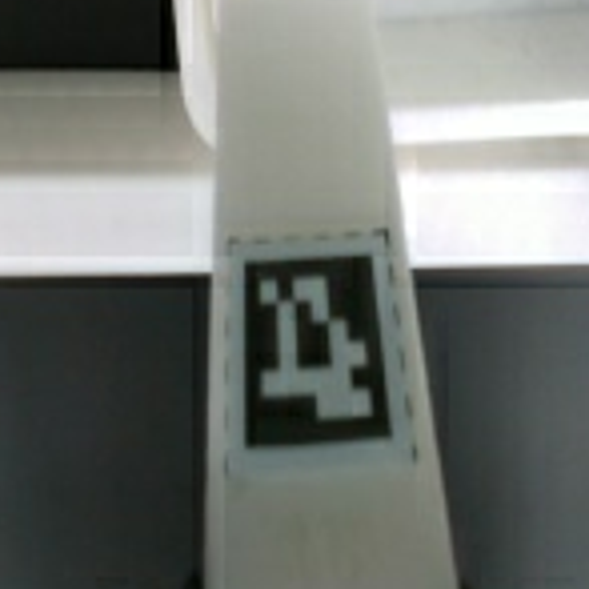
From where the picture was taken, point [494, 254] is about 18 cm away.
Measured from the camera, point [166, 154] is 17 cm away.
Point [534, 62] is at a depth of 18 cm.
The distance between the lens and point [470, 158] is 17 cm.
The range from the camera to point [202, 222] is 17 cm.
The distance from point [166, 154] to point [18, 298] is 9 cm.
